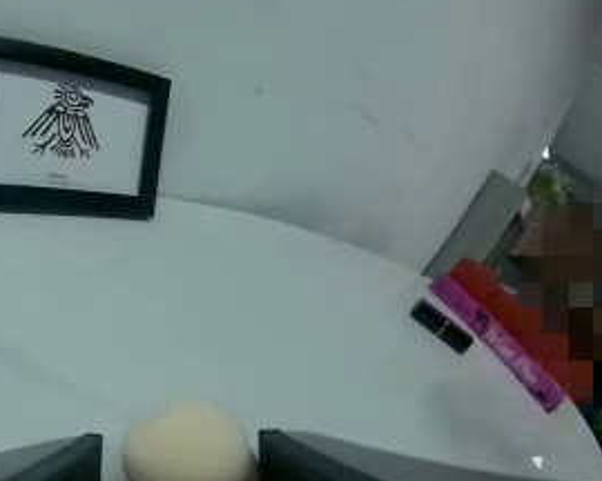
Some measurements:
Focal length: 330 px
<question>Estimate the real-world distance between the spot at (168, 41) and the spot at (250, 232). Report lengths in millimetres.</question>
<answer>about 194mm</answer>
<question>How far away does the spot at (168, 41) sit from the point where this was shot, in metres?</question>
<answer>about 0.231m</answer>
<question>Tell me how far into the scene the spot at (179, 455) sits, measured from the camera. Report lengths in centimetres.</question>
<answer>about 7.0cm</answer>
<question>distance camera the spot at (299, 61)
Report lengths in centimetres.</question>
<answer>about 33.9cm</answer>
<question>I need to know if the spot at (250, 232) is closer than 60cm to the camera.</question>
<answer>yes</answer>
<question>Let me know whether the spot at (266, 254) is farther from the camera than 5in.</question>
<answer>yes</answer>
